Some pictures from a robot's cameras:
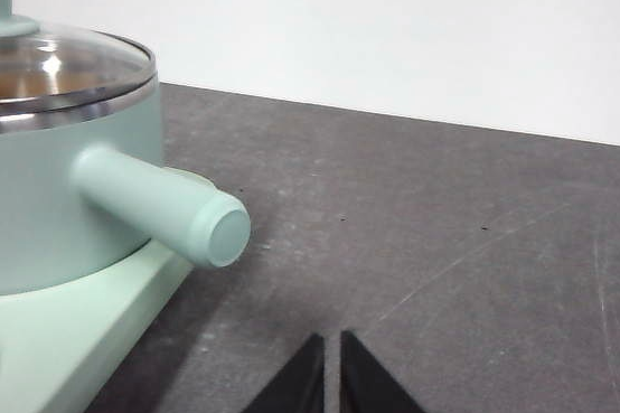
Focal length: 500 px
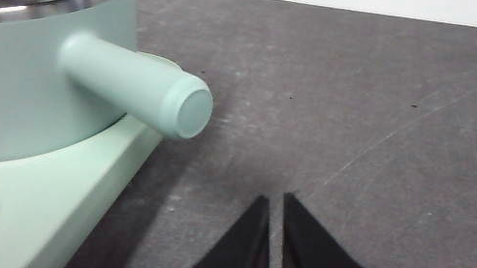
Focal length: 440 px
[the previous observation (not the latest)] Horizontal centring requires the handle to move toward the right.
